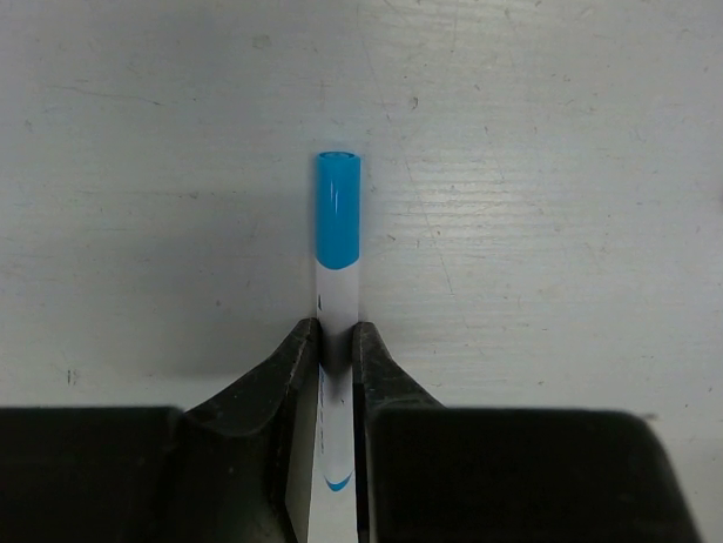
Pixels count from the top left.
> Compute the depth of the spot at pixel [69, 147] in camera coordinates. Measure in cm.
Maybe 12.0cm.
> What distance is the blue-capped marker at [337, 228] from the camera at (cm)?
That's 13.1cm.
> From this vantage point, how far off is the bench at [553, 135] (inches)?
5.1in or so.
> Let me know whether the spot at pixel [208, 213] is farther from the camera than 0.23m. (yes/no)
no
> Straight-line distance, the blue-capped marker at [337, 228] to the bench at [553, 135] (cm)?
approx 6.6cm
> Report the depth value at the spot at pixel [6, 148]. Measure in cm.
11.8cm.
